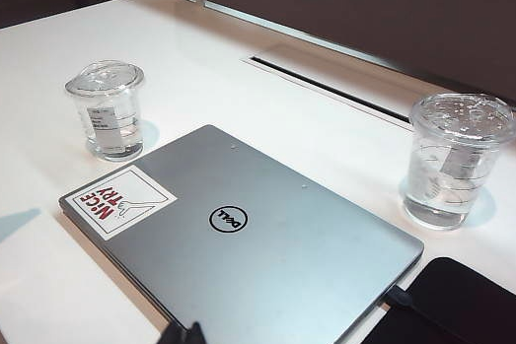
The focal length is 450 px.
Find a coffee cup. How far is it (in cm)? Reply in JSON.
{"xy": [110, 109], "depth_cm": 53.9}
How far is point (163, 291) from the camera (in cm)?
40.2
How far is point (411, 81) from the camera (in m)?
0.756
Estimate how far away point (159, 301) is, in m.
0.394
